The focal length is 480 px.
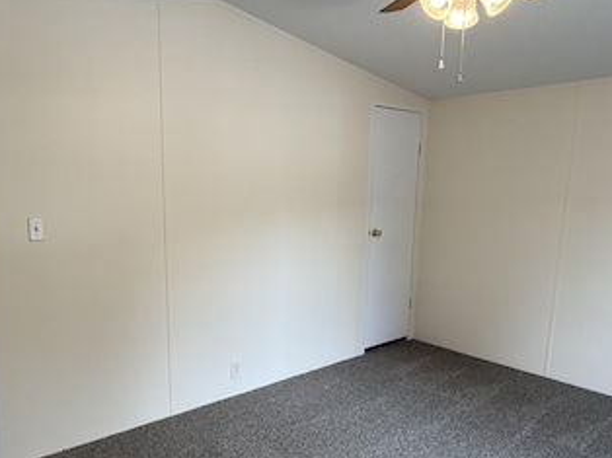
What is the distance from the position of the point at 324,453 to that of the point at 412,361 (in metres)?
1.64

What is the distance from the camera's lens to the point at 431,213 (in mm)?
4427

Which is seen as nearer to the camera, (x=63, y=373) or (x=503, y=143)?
(x=63, y=373)

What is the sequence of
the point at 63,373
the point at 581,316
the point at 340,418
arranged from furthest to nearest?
the point at 581,316 > the point at 340,418 > the point at 63,373

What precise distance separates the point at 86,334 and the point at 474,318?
3.12m

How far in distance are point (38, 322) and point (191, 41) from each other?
1.76 metres

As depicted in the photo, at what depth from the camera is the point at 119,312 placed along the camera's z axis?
2562 millimetres

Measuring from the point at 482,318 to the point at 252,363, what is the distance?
2031mm

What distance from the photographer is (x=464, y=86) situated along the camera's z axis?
3949mm

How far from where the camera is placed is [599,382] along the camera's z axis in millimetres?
3511

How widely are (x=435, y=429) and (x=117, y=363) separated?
1.92 meters

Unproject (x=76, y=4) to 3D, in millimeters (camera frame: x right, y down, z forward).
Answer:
(-1141, -1086, 2370)

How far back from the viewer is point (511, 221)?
392cm

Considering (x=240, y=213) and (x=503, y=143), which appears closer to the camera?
(x=240, y=213)

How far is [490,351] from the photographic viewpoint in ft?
13.3

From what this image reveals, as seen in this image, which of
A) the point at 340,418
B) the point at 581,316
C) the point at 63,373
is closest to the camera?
the point at 63,373

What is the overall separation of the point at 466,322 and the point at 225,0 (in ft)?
10.2

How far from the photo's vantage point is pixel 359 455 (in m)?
2.55

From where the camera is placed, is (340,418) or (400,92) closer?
(340,418)

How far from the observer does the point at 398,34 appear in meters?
3.11

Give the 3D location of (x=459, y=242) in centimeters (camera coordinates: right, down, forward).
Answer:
(127, 15, 425)

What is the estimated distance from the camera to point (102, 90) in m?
2.46

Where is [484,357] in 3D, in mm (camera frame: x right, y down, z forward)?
(1465, 1108, 4103)
